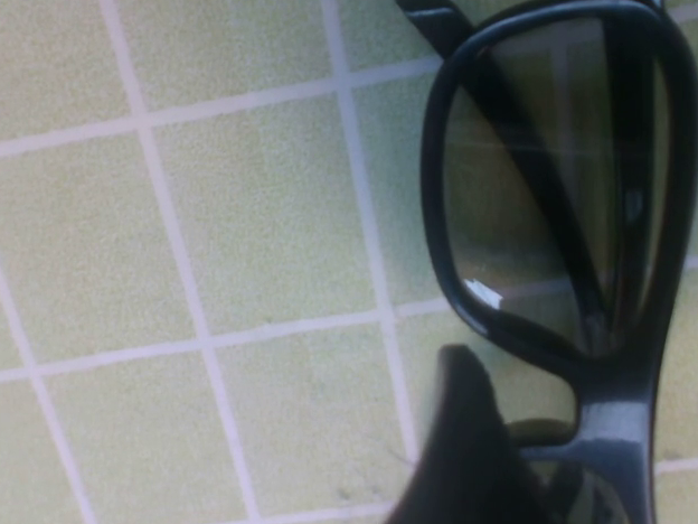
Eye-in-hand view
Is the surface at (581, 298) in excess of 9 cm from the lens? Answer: yes
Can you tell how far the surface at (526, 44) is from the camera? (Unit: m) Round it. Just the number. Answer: 0.14
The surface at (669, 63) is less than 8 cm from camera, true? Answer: no
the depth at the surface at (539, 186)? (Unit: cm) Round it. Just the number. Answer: 14
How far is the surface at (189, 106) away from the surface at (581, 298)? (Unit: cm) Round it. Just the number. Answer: 9
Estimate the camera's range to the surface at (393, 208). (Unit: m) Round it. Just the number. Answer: 0.15
